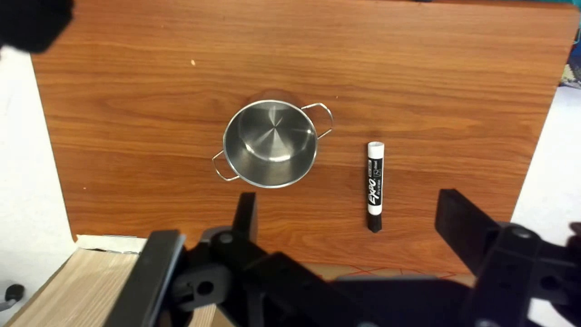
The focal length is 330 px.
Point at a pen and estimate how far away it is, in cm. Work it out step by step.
Position in the image: (376, 185)
Opposite edges: (373, 232), (376, 141)
Apparent span = √((376 − 373)² + (232 − 141)²) = 91 px
Actual span ≈ 12.1 cm
Depth = focal length × actual span ÷ apparent span = 330 × 12.1 ÷ 91 = 43.9 cm
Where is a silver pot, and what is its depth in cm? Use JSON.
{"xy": [271, 144], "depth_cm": 41.2}
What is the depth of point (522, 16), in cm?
35.3
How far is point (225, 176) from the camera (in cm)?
43.2
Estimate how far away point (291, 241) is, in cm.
46.6
